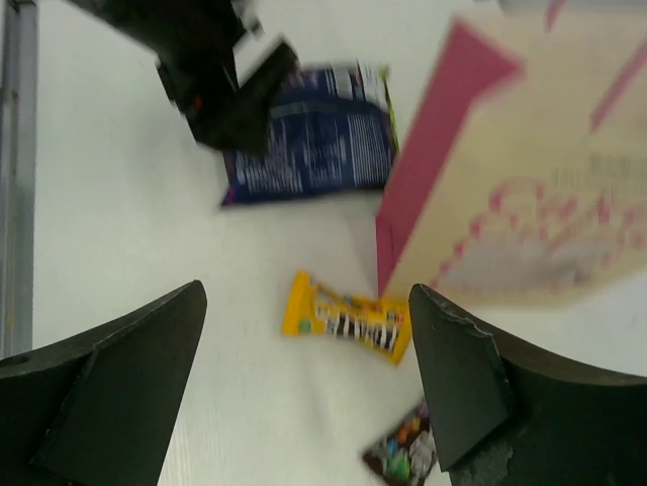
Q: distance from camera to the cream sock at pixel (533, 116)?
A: No cream sock in view, so I can't say.
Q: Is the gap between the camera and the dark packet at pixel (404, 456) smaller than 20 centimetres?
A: Nope
